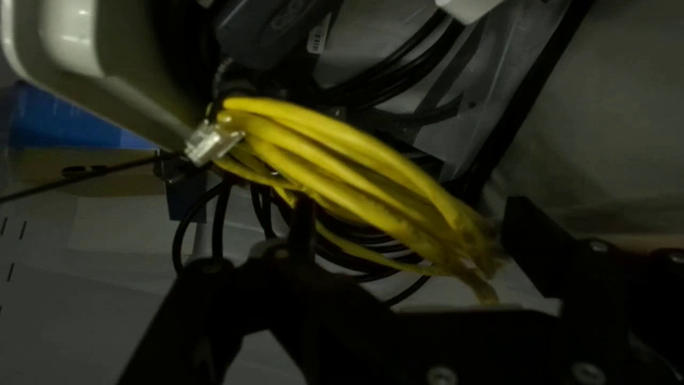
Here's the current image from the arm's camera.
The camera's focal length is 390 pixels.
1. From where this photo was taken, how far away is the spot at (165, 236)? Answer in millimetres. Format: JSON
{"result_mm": 364}
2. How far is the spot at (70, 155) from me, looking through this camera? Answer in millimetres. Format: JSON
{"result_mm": 295}
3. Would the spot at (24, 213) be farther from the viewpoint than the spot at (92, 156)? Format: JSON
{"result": true}
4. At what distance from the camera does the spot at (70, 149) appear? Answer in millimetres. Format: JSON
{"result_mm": 293}
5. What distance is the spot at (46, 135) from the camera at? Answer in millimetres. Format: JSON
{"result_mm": 292}
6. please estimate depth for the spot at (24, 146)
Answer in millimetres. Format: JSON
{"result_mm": 295}
